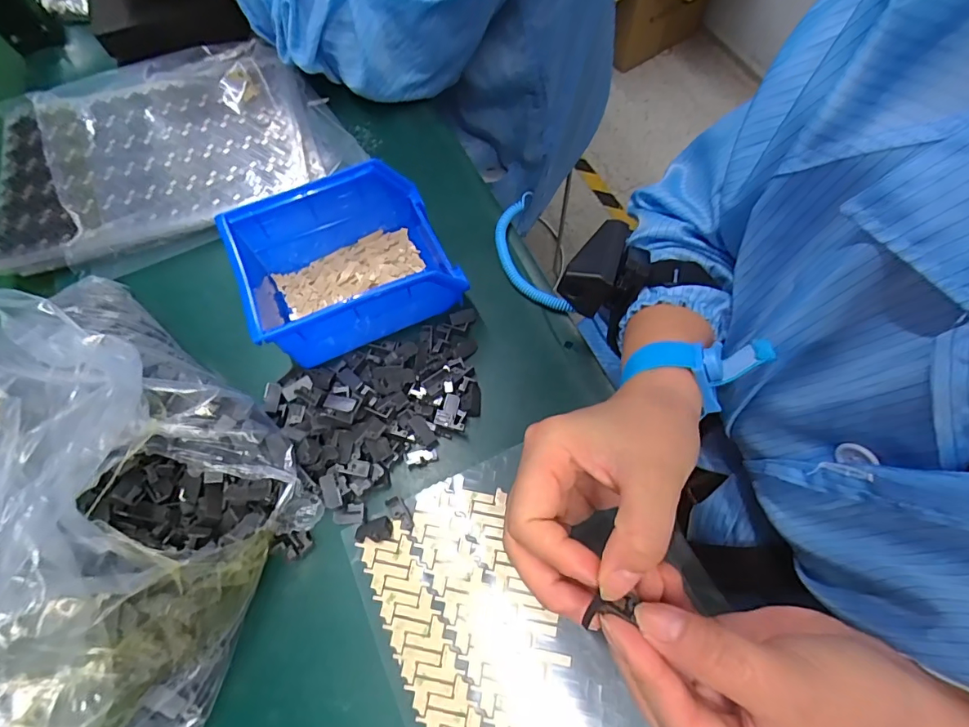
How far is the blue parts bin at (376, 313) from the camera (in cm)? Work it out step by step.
Opposite edges: (251, 340), (457, 266)
True size ≈ 15.5 cm
Size in the image = sqrt((457 - 251)^2 + (340 - 266)^2) = 219 px
Focal length ≈ 470 px
Depth = focal length * true size / size in the image = 470 * 15.5 / 219 = 33.3 cm
